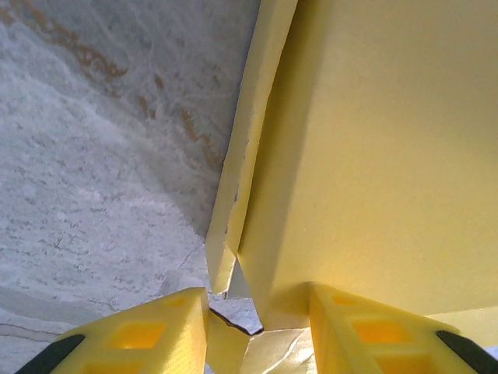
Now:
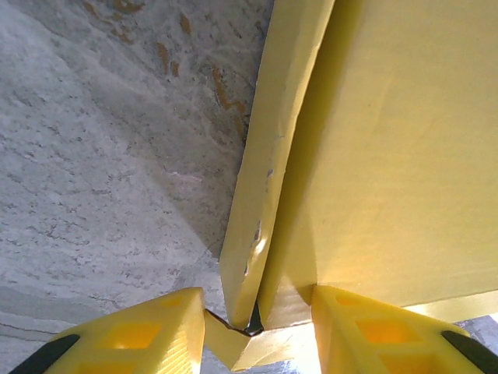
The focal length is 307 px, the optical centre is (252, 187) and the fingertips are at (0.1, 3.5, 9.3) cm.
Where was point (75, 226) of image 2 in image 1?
[77, 238]
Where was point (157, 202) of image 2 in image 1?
[143, 217]
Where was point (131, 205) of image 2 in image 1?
[122, 220]
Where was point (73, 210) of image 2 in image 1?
[75, 225]
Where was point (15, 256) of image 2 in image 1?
[28, 265]
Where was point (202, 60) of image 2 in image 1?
[173, 106]
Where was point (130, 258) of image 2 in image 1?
[122, 265]
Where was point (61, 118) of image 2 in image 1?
[66, 153]
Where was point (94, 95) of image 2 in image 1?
[92, 136]
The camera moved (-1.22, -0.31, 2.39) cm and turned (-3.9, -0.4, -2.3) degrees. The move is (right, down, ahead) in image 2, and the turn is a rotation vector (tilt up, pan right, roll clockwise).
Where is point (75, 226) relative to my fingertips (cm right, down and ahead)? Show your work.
Match in image 1: (77, 238)
Lens distortion: small
Without the rotation = (77, 238) rotated by (3.9, 0.4, 2.3) degrees = (80, 210)
Shift in y = 210 − 226 = -16 px
Pixels from centre = 210 − 187 = 23 px
Depth = (focal length × move down − pixels from centre × move ahead) / shift = (307 × (-0.31) − 23 × 2.39) / (-16) = (-95.17 − 54.97) / (-16) = -150.14 / (-16) = 9.4 cm
Right of the camera = (x − centre x) × depth / focal length = (75 − 252) × 9.4 / 307 = -5.4 cm
Down from the camera = (y − centre y) × depth / focal length = (226 − 187) × 9.4 / 307 = 1.2 cm
From the fingertips = (right, down, depth) − fingertips = (-5.4, 1.2, 9.4) − (0.1, 3.5, 9.3) = (-5.5, -2.3, 0.1) cm
Between the fingers? no
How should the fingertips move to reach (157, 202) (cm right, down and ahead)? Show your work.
Match in image 1: (143, 217)
Lens distortion: small
Without the rotation = (143, 217) rotated by (3.9, 0.4, 2.3) degrees = (145, 192)
Shift in x = 145 − 157 = -12 px
Pixels from centre = 145 − 252 = -107 px
Depth = (focal length × move right − pixels from centre × move ahead) / shift = (307 × (-1.22) − (-107) × 2.39) / (-12) = (-374.54 − (-255.73)) / (-12) = -118.81 / (-12) = 9.9 cm
Right of the camera = (x − centre x) × depth / focal length = (157 − 252) × 9.9 / 307 = -3.1 cm
Down from the camera = (y − centre y) × depth / focal length = (202 − 187) × 9.9 / 307 = 0.5 cm
From the fingertips = (right, down, depth) − fingertips = (-3.1, 0.5, 9.9) − (0.1, 3.5, 9.3) = (-3.2, -3.0, 0.6) cm
Between the fingers? no
